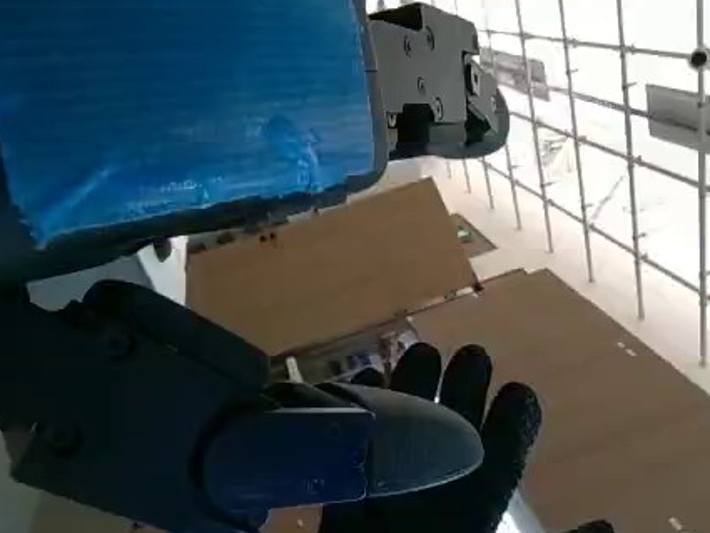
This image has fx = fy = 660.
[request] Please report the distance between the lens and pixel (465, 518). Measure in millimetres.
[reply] 268
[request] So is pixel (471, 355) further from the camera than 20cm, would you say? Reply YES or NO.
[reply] YES
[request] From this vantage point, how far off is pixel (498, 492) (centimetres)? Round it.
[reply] 27
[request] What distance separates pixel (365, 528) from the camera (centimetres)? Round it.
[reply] 28
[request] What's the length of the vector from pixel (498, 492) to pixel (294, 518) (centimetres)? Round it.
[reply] 172
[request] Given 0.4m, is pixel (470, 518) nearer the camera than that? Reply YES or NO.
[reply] YES
